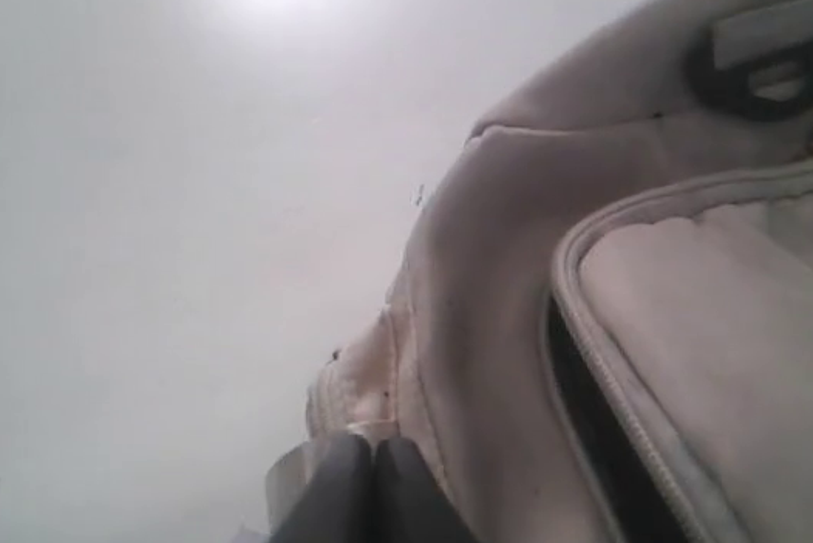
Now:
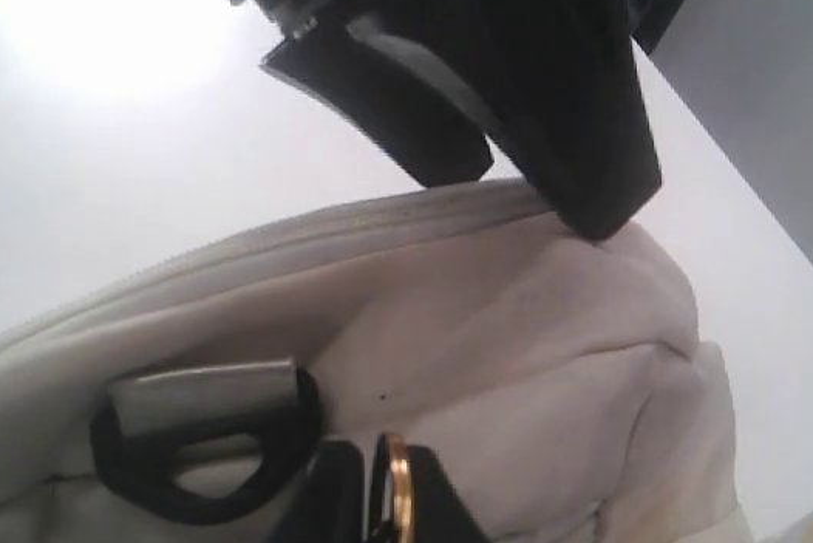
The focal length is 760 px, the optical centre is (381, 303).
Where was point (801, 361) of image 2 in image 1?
out of view
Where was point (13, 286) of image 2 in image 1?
[374, 139]
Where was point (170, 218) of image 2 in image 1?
[481, 67]
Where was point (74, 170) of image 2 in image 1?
[395, 43]
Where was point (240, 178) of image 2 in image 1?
[532, 23]
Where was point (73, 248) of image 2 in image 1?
[411, 103]
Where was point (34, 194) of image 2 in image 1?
[370, 67]
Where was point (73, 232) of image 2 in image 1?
[407, 91]
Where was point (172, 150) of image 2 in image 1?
[469, 11]
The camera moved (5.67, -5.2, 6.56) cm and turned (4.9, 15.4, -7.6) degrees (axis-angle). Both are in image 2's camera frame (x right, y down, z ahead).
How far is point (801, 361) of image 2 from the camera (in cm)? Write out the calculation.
In image 1: out of view, so can't triangulate
Depth by eye: about 41.1 cm
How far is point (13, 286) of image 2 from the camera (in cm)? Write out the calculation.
In image 1: (374, 139)
Lens distortion: small
With the camera's turn undone = (374, 139) rotated by (-4.9, -15.4, 7.6) degrees = (185, 188)
Shift in x = 185 - 13 = 172 px
Pixels from centre = 185 - 381 = -196 px
Depth = (focal length * move right - pixels from centre * move ahead) / shift = (760 * 5.67 - (-196) * 6.56) / 172 = (4309.2 - (-1285.76)) / 172 = 5594.96 / 172 = 32.5 cm
